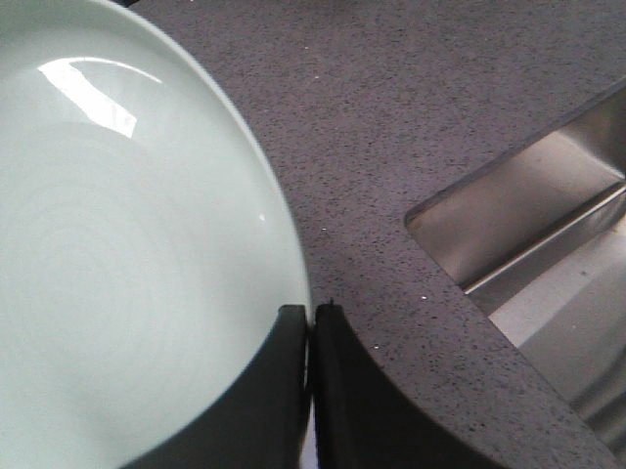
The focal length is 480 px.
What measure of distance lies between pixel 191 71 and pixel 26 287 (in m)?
0.094

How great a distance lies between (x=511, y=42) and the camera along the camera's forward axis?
0.540 meters

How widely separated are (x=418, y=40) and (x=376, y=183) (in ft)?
0.738

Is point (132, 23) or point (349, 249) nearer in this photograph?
point (132, 23)

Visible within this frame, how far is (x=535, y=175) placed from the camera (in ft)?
1.433

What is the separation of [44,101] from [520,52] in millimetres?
499

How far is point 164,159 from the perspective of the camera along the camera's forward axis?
153mm

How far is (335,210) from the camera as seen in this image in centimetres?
45.0

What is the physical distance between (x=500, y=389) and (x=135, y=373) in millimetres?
256

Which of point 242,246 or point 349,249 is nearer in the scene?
point 242,246

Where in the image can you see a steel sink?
(548, 224)

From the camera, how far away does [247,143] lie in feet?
0.478

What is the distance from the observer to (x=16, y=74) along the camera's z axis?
0.164m

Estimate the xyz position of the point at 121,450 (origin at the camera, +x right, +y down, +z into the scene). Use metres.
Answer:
(-0.061, 0.074, 0.155)

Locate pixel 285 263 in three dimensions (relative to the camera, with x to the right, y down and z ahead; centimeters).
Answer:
(-0.9, 1.4, 14.5)

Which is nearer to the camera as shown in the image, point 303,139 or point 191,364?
point 191,364

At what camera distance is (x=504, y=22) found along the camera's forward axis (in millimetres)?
564

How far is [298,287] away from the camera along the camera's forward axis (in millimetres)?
142
